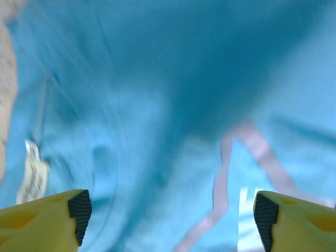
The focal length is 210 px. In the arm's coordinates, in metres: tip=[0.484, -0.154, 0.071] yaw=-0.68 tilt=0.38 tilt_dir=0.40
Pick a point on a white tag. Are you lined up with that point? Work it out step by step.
White tag: at (33, 176)
Spot straight below the gripper: (156, 162)
Error right in the picture: about -0.084 m
Error up in the picture: about -0.006 m
Picture right, in the arm's axes = (cos(yaw), sin(yaw)) = (cos(-0.68), sin(-0.68)) = (0.778, -0.629)
Picture up, in the arm's axes = (-sin(yaw), cos(yaw)) = (0.629, 0.778)
Move = error right * picture right + error up * picture up = -0.084 * (0.778, -0.629) + (-0.006) * (0.629, 0.778) = (-0.069, 0.048) m
New position = tip + move = (0.484, -0.154) + (-0.069, 0.048) = (0.415, -0.106) m
Distance to move = sqrt((-0.069)^2 + 0.048^2) = 0.084 m
Lined up (within 0.02 m)? 0.084 >= 0.02, so no
